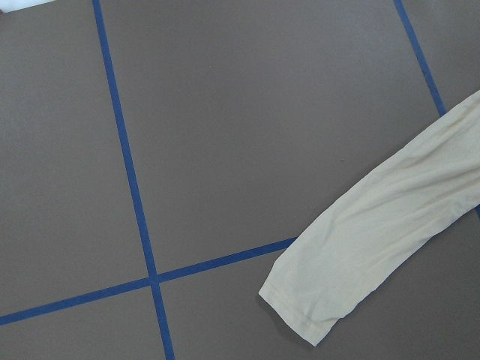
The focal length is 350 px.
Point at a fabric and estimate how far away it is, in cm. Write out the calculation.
Location: (409, 199)
Edge pixels: (359, 181), (418, 248)
Span in pixels = √((418 - 359)² + (248 - 181)²) = 89 px
True span ≈ 10.3 cm
Distance = focal length × true span / span in pixels = 350 × 10.3 / 89 = 40.5 cm
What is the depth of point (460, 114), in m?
0.439
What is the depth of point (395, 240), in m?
0.412
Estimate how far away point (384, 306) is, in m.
0.402
